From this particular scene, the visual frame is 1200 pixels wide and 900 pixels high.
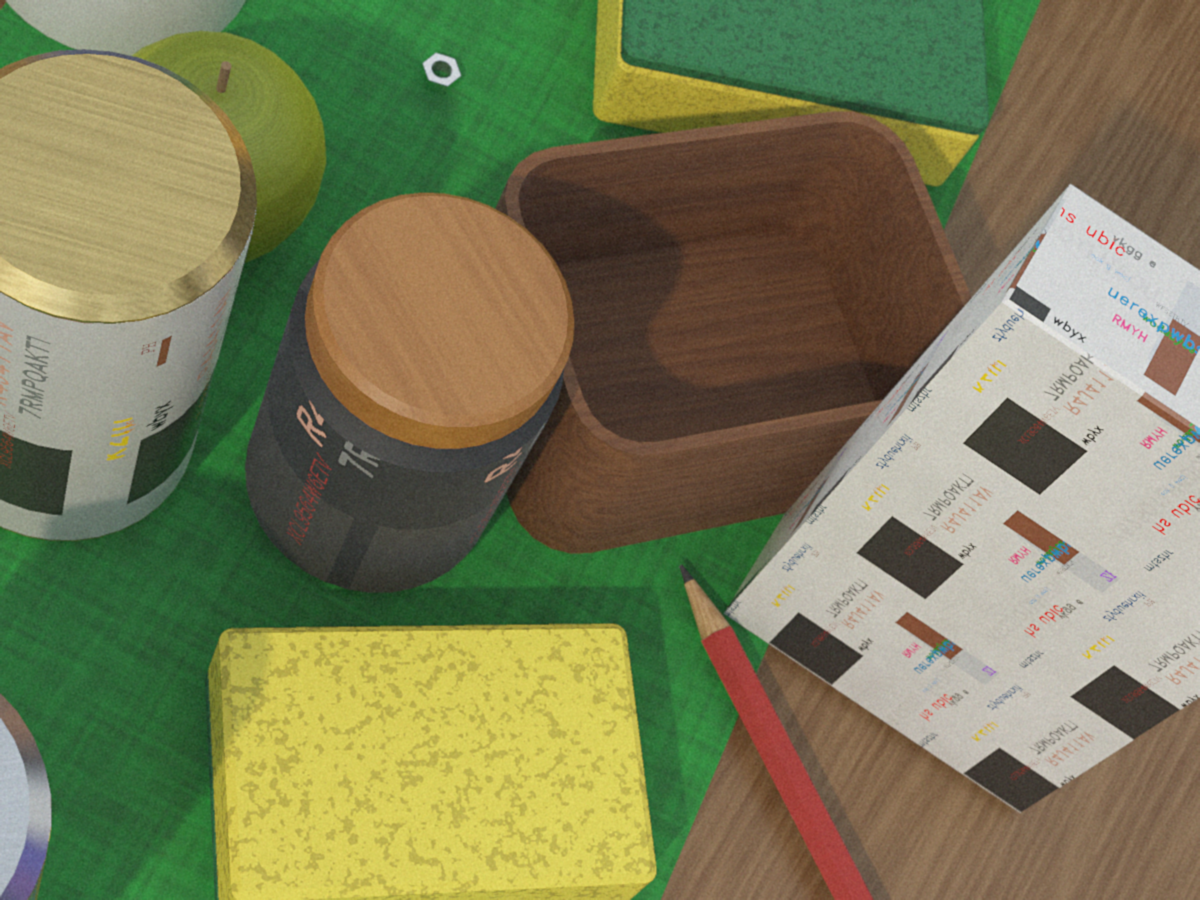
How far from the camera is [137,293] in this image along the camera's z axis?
447 millimetres

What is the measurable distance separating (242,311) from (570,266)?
9.4 cm

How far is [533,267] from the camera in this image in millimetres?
503

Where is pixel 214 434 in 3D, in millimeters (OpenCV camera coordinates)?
(-100, -4, 573)

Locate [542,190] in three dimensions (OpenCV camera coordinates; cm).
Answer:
(-1.5, -6.8, 57.7)

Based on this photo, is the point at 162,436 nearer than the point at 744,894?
Yes

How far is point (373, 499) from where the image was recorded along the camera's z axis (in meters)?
0.51

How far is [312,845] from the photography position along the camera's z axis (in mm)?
502

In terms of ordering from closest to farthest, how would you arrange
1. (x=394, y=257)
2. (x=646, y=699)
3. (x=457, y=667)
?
(x=394, y=257)
(x=457, y=667)
(x=646, y=699)

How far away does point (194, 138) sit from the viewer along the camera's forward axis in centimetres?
46.6

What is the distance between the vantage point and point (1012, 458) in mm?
478

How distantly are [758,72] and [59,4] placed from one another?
0.635ft

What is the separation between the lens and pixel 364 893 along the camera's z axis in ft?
1.65

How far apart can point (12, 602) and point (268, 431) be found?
0.08 metres

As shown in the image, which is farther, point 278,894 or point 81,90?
point 278,894

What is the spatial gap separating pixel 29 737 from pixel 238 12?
0.29 metres

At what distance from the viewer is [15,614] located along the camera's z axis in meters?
0.54
